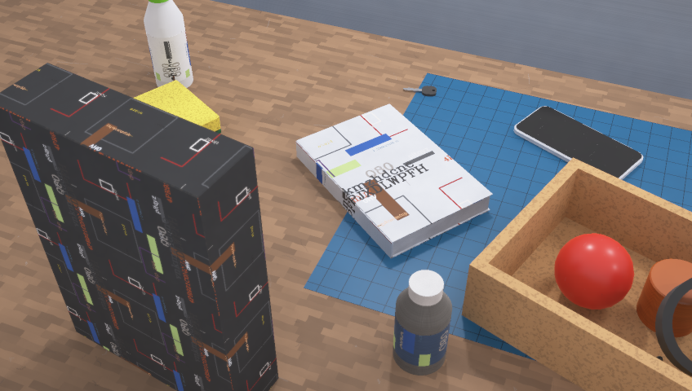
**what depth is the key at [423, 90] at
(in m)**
1.048

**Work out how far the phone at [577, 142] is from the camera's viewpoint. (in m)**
0.961

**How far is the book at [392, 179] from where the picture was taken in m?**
0.886

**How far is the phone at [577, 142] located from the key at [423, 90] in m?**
0.214

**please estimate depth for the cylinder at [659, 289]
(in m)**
0.728

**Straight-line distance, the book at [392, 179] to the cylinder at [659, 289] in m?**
0.306

